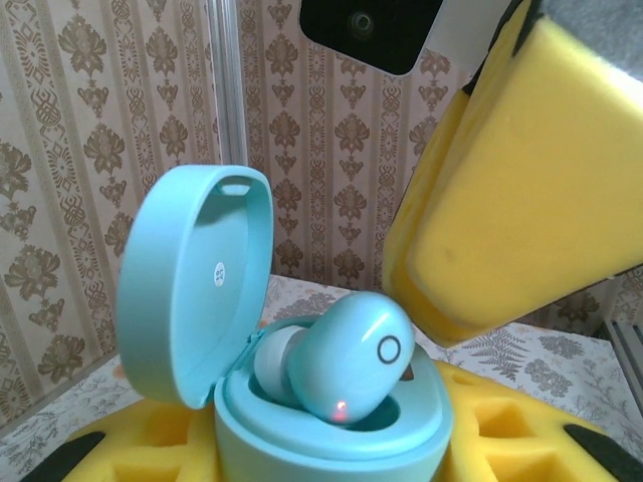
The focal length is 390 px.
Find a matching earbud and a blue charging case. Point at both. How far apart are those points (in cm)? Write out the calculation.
Matching earbud: at (336, 369), depth ≈ 6.3 cm
Blue charging case: at (166, 288), depth ≈ 5.7 cm
Gap in the image plane ≈ 2.8 cm
Depth gap = 6.3 - 5.7 = 0.6 cm
Total distance = √(gap in the image plane² + depth gap²) = √(2.8² + 0.6²) = 2.9 cm
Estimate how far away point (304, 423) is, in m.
0.061
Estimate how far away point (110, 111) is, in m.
0.567
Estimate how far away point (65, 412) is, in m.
0.488
